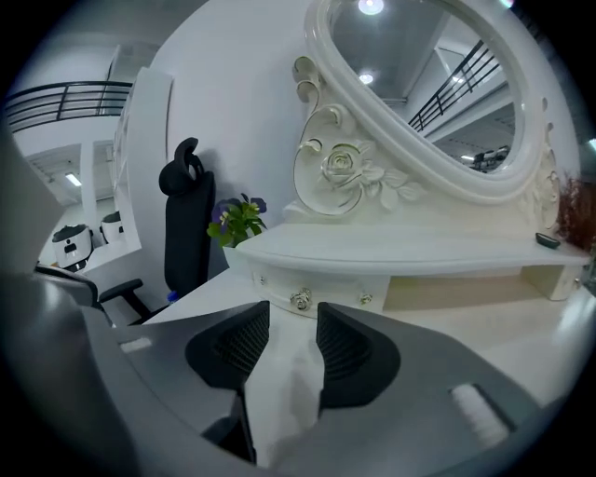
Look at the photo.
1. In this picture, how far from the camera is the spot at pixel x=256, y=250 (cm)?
I'd estimate 15.9 centimetres.
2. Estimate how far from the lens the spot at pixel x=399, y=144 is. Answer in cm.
It's 15.1 centimetres away.
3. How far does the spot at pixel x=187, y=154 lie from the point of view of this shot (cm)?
The depth is 35.0 centimetres.
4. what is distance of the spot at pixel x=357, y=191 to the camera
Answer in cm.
Maybe 20.3 centimetres.
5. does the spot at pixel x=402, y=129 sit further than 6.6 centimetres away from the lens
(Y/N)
Y
